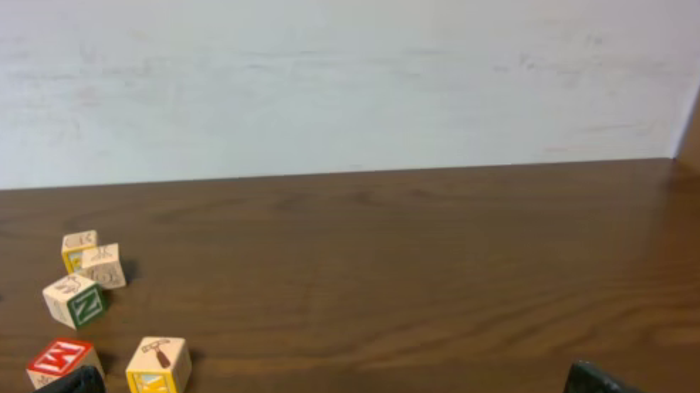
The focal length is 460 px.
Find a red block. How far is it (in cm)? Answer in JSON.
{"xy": [61, 362], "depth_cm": 29.1}
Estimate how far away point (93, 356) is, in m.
0.307
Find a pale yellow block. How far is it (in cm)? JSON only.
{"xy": [156, 366], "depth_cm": 28.9}
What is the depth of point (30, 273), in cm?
42.7
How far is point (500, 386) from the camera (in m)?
0.307
